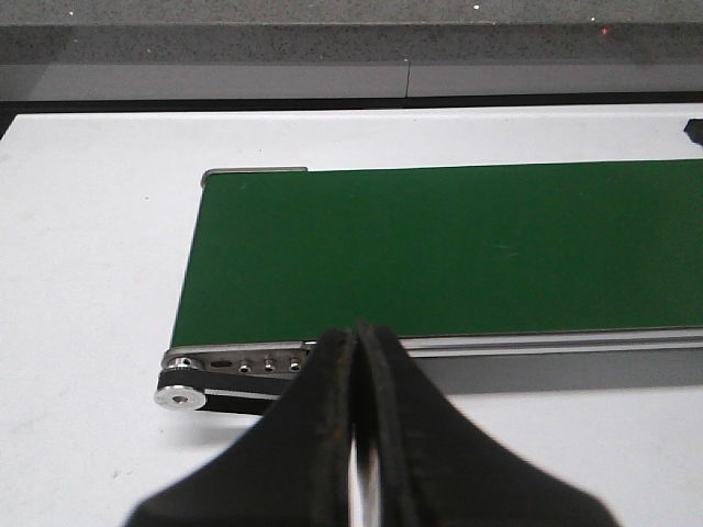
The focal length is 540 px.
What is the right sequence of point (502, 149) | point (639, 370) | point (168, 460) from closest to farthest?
point (168, 460) < point (639, 370) < point (502, 149)

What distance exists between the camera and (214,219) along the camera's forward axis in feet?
1.24

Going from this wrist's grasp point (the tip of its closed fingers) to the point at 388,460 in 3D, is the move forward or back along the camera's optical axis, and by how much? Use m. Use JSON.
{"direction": "back", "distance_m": 0.051}

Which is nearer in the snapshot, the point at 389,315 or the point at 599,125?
the point at 389,315

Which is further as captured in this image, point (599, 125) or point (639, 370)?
point (599, 125)

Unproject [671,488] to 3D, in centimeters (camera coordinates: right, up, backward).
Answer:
(18.9, -14.6, -32.3)

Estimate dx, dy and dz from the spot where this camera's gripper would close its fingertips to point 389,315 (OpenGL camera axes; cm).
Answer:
(2.3, -1.2, -20.8)

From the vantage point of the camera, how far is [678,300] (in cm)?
33.1

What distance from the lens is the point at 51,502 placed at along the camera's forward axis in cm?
31.6

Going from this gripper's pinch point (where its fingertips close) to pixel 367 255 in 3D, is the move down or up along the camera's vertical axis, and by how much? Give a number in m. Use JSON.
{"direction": "up", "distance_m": 0.024}

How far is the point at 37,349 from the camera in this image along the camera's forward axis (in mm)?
384

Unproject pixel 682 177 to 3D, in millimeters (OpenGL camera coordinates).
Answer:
(247, 48, -409)

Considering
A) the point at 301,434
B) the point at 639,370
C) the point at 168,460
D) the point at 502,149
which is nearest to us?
the point at 301,434

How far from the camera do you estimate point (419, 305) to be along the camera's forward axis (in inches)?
12.95

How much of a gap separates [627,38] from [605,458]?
0.40 m

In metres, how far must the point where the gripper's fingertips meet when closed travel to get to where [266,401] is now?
0.21

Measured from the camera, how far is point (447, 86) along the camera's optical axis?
572mm

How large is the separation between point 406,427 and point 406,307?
0.26m

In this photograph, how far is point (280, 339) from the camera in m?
0.31

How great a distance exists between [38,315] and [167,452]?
0.15 meters

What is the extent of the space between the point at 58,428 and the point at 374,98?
0.42m

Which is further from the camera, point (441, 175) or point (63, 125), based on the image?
point (63, 125)

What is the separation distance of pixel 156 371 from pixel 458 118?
15.22 inches

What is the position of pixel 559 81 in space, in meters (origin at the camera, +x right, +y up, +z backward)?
(0.217, 0.167, -0.573)

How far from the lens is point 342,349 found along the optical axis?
0.326 feet

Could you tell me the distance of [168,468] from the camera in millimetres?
331

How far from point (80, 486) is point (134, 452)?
33mm
